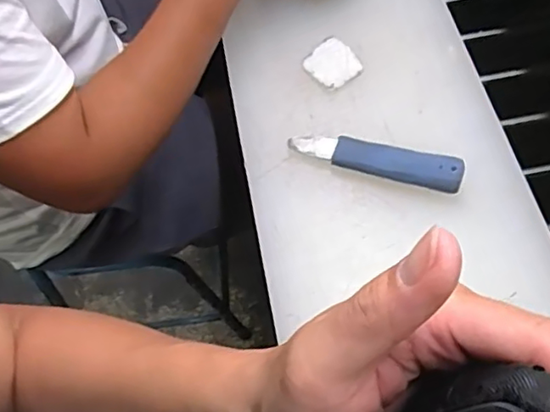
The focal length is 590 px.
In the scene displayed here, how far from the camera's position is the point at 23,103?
44.4 cm

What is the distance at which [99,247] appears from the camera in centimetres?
73.8

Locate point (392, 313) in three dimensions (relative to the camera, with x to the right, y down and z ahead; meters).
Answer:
(0.036, 0.033, 0.179)

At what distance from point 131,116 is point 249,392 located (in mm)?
316

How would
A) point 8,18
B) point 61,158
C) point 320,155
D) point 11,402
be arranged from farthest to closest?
point 320,155 > point 61,158 > point 8,18 > point 11,402

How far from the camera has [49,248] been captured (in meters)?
0.716

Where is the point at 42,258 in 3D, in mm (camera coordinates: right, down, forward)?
(-283, 64, 730)

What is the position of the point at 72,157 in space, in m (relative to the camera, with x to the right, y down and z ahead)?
(-0.165, -0.040, 0.487)

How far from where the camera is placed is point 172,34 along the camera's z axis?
52.5cm

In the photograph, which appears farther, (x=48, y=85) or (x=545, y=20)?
(x=545, y=20)

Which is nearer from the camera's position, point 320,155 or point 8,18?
point 8,18

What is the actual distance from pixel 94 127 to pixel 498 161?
0.358 metres

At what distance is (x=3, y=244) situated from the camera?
2.278ft

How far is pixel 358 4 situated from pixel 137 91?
275mm

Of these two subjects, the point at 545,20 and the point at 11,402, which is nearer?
the point at 11,402

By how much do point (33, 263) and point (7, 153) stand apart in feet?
1.042

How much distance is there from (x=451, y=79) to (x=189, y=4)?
26.4 centimetres

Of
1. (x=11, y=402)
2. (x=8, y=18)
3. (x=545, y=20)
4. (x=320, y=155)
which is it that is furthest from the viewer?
(x=545, y=20)

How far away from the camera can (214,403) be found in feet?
0.901

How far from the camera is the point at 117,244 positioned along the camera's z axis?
0.743m

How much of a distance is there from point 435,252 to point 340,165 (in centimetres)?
36.3

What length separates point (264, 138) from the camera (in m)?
0.552

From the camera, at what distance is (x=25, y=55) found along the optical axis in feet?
1.449
